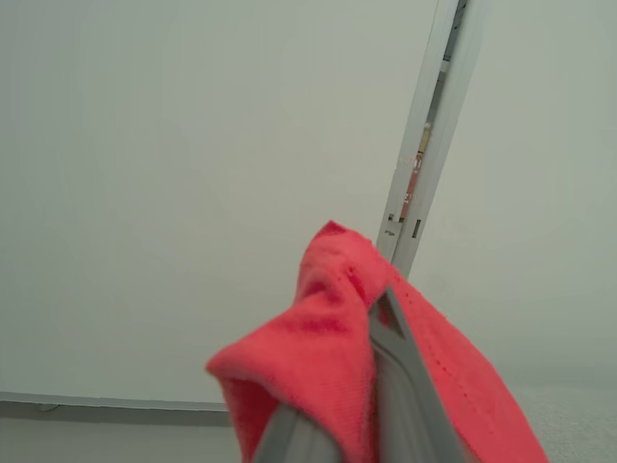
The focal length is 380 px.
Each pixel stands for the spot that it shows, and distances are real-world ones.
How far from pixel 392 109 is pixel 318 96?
4.76 inches

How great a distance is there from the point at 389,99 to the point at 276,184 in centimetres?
22.6

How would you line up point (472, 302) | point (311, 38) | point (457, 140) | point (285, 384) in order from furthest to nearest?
point (472, 302)
point (457, 140)
point (311, 38)
point (285, 384)

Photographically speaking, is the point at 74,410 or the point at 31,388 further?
the point at 74,410

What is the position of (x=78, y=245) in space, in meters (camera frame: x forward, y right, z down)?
(0.619, -0.356, 0.023)

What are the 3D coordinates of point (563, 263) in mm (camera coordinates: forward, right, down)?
(726, 525, 65)

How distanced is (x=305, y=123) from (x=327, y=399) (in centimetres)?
57.0

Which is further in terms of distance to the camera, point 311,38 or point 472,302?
point 472,302

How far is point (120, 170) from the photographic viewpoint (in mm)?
592

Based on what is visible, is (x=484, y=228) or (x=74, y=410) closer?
(x=484, y=228)

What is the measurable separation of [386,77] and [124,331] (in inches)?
23.83

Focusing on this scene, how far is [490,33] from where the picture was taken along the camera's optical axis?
1.896 feet

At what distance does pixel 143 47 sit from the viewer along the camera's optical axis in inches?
21.29

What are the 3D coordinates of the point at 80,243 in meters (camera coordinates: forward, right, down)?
(0.618, -0.352, 0.019)

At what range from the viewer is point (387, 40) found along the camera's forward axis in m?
0.570

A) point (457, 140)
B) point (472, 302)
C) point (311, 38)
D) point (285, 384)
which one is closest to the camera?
point (285, 384)

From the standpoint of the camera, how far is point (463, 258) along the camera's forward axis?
701mm

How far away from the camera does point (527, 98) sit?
615mm

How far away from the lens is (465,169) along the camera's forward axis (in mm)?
647

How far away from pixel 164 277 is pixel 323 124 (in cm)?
36.1

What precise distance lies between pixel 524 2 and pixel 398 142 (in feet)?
0.950

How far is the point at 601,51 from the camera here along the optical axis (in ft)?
1.963

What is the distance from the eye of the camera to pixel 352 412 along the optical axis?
0.065 metres
